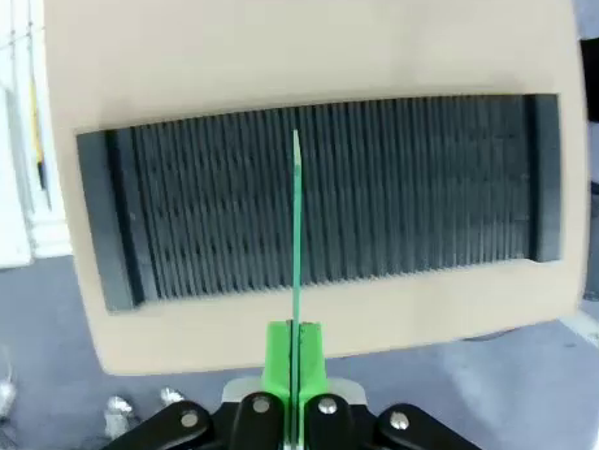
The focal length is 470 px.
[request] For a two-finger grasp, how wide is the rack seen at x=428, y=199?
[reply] It measures about 17.9 cm.
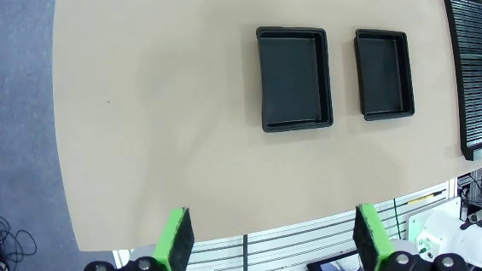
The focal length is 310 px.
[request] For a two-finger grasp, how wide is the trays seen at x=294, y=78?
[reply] It measures about 13.2 cm.
